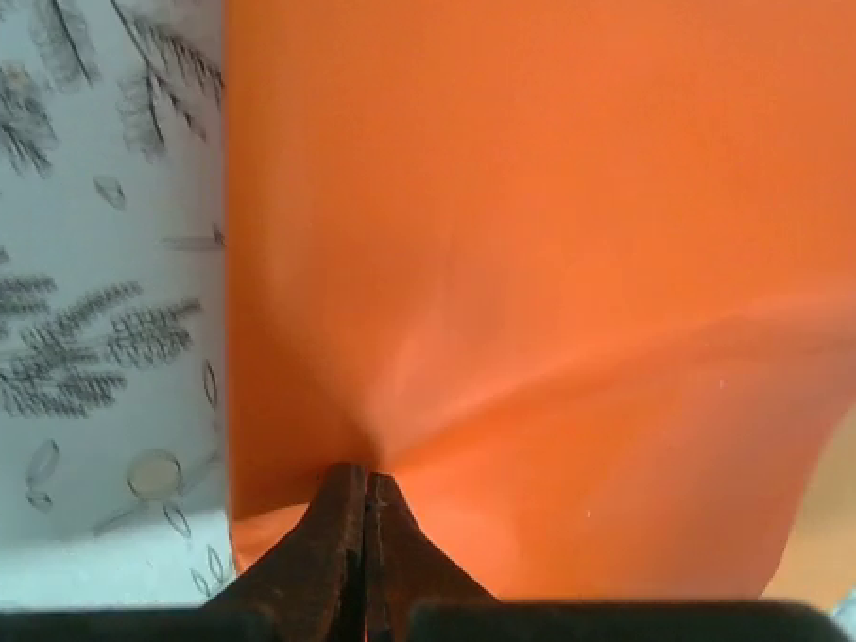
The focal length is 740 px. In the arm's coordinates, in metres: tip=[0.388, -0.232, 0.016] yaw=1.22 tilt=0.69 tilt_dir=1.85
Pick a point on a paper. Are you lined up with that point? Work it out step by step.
Paper: pixel (556, 218)
Where the gripper would land if lowered straight down: (354, 475)
Gap right in the picture: about 0.047 m
Gap up in the picture: about 0.047 m
Picture right, in the arm's axes = (cos(yaw), sin(yaw)) = (cos(1.22), sin(1.22)) = (0.344, 0.939)
Picture up, in the arm's axes = (-sin(yaw), cos(yaw)) = (-0.939, 0.344)
Move = gap right * picture right + gap up * picture up = 0.047 * (0.344, 0.939) + 0.047 * (-0.939, 0.344) = (-0.028, 0.060) m
New position = tip + move = (0.388, -0.232) + (-0.028, 0.060) = (0.360, -0.172) m
Distance to move = sqrt((-0.028)^2 + 0.060^2) = 0.066 m
Lined up (within 0.02 m)? 0.066 >= 0.02, so no
